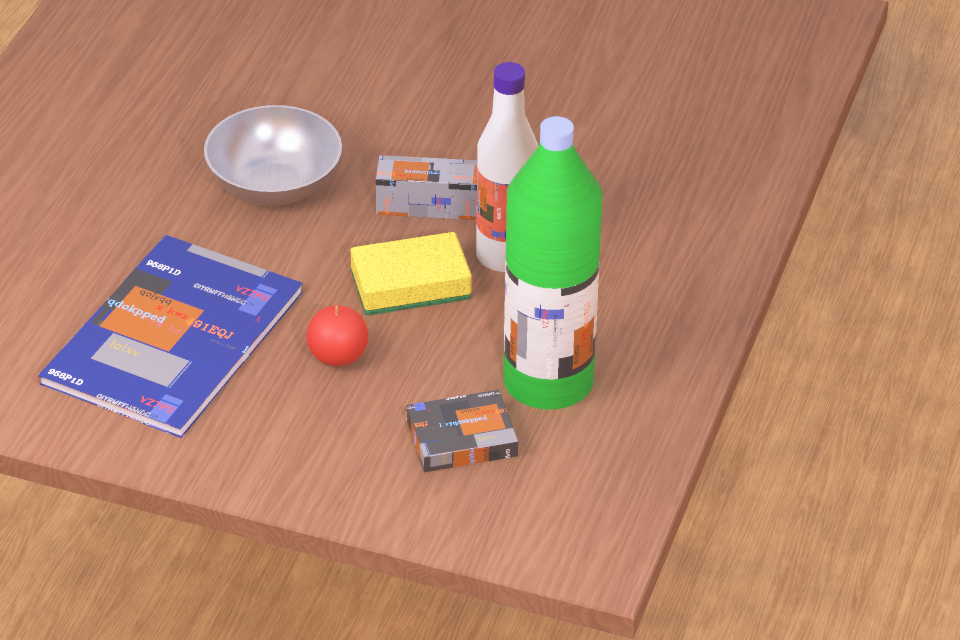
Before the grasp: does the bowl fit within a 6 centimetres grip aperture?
no
